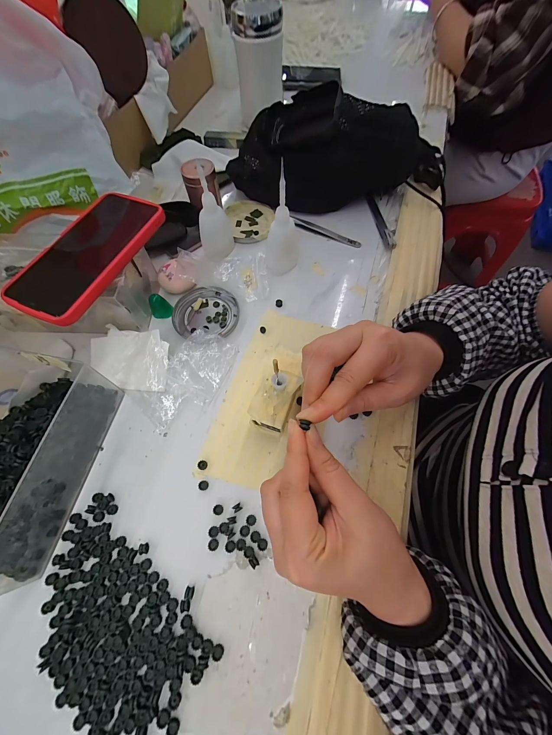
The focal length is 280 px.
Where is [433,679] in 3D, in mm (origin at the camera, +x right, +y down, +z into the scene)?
(87, 173, 152)

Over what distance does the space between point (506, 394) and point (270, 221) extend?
14.07 inches

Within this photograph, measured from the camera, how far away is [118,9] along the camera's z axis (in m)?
0.36

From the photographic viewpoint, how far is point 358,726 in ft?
0.62

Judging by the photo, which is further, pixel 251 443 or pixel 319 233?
pixel 319 233

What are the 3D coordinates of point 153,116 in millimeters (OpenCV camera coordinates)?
(-197, -404, 443)

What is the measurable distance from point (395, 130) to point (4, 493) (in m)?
0.56

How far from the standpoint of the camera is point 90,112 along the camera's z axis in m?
0.35

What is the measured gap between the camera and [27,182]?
33.6 centimetres

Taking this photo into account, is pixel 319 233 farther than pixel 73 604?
Yes

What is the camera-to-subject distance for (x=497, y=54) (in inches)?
19.86

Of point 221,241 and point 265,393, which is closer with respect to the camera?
point 265,393

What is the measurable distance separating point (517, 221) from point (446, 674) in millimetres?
1213

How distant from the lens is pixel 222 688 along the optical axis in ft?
0.66

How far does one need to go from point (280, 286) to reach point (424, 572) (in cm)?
31.5

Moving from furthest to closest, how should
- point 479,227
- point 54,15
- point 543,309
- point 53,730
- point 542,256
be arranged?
point 542,256
point 479,227
point 54,15
point 543,309
point 53,730

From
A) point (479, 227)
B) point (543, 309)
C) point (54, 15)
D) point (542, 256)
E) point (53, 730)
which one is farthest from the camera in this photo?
point (542, 256)

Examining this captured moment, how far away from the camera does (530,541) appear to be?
0.588ft

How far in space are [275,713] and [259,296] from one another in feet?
1.21

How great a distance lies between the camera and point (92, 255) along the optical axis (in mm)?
521

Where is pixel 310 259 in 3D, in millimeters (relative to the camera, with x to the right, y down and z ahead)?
(46, -146, 374)

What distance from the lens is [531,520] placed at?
183mm

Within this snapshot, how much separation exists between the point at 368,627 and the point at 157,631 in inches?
6.32
